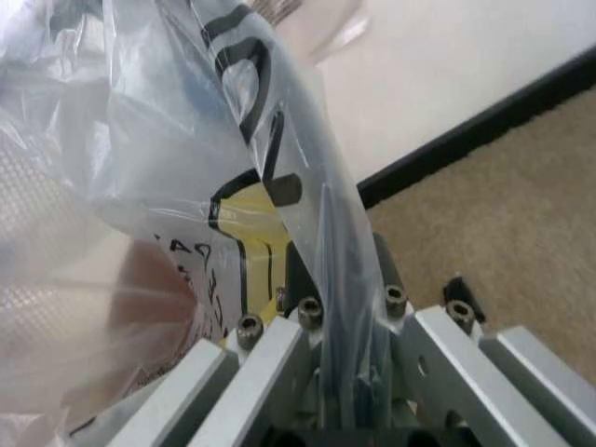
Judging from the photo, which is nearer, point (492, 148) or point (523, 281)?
point (523, 281)

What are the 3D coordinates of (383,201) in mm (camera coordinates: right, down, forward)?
(155, -32, 528)

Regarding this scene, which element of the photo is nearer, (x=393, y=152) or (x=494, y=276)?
(x=494, y=276)

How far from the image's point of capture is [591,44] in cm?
39.1

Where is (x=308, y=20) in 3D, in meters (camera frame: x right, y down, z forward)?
(0.017, -0.182, 0.355)

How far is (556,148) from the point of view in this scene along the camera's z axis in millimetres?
411

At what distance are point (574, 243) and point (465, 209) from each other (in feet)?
0.41

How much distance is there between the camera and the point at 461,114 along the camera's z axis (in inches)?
17.39

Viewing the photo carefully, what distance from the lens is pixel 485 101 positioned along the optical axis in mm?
431

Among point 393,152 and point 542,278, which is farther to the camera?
point 393,152

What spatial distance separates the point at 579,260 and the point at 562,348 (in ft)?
0.28

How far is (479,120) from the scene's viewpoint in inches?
17.53

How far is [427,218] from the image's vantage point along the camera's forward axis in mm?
473

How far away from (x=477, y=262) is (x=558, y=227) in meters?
0.10

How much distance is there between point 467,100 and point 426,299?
0.22 m

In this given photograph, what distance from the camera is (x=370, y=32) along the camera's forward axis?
1.202 ft

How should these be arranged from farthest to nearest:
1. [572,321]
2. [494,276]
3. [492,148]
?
1. [492,148]
2. [494,276]
3. [572,321]

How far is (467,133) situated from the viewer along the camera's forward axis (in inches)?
17.94

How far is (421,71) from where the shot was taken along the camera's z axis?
401 millimetres

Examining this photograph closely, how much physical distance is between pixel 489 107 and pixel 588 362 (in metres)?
0.27

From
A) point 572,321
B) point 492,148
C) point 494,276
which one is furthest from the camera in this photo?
point 492,148

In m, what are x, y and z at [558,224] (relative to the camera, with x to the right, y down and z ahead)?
(0.332, -0.001, 0.374)

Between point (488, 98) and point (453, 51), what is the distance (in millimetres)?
90
